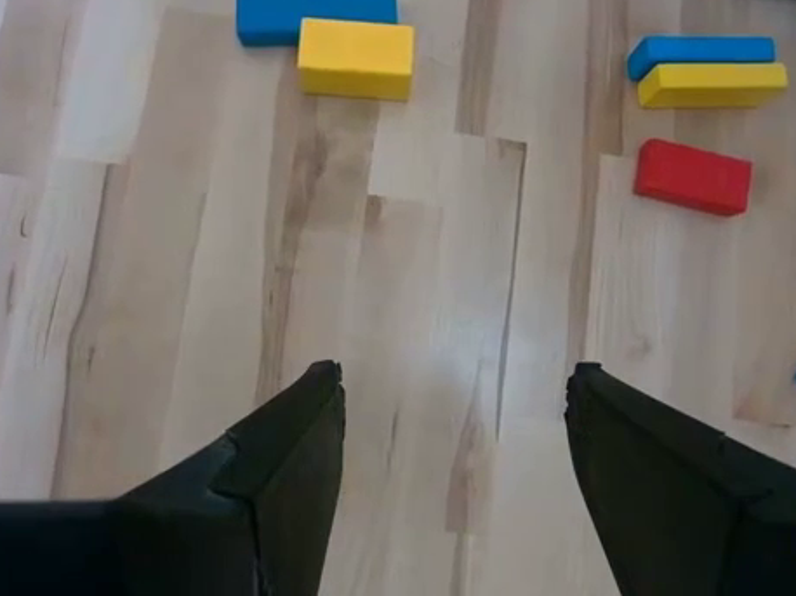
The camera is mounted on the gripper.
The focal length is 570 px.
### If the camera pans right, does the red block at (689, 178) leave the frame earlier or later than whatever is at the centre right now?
Later.

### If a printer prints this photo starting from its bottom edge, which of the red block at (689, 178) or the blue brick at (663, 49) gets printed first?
The red block.

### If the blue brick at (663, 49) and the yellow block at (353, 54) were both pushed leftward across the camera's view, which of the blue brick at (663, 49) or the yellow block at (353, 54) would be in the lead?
The yellow block.

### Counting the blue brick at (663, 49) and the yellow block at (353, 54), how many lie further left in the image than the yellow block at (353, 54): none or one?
None.

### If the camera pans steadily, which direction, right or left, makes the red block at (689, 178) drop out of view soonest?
Left.

